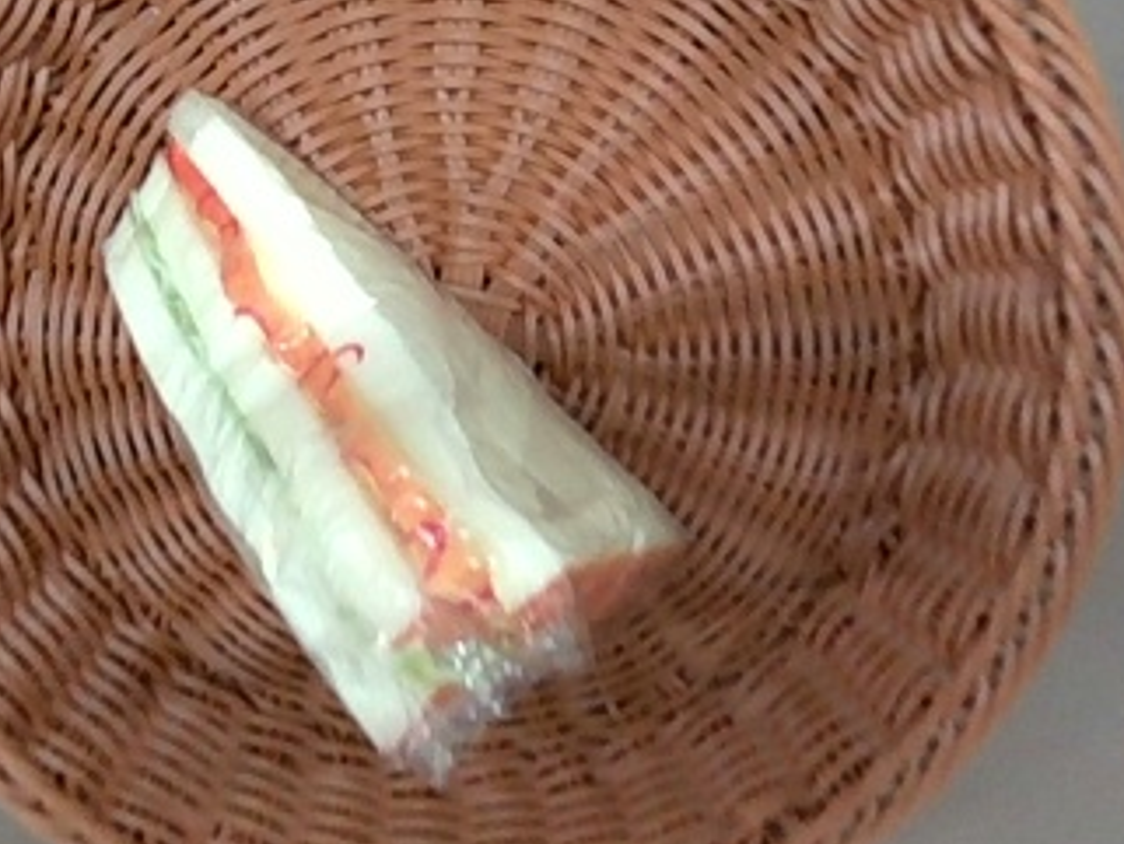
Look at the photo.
**If this photo were printed and then turned round through a full circle, which side would the sandwich be on, right or left?**
left

**If you cut the picture in two and binned the half with the sandwich, which half, right or left, did you bin?**
left

